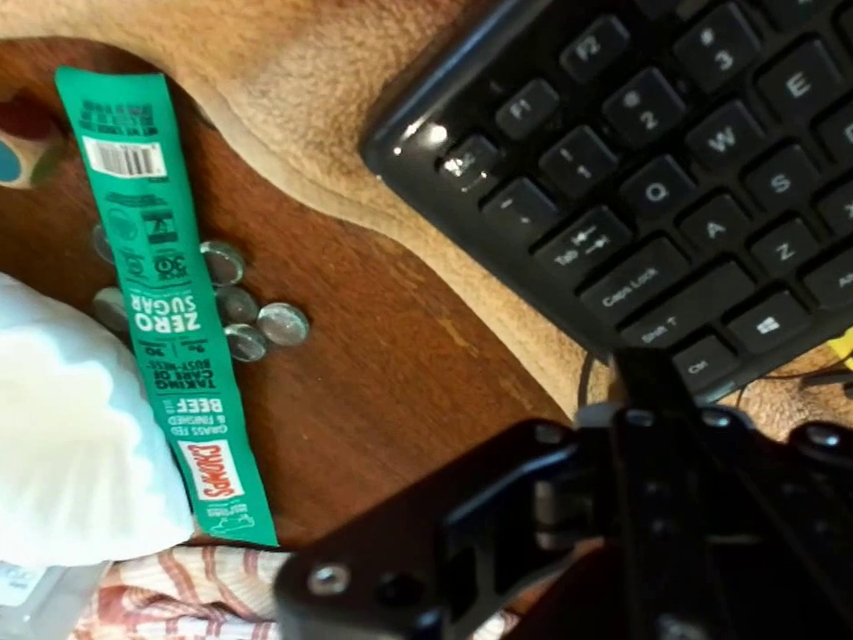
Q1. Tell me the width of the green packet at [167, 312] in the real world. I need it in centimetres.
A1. 3.2 centimetres.

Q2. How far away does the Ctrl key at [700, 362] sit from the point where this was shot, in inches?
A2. 7.7 inches.

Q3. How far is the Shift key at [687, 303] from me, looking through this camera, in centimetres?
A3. 18.2 centimetres.

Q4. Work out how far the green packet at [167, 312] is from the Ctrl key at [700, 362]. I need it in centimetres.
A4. 18.4 centimetres.

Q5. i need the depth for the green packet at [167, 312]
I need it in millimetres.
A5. 232 millimetres.

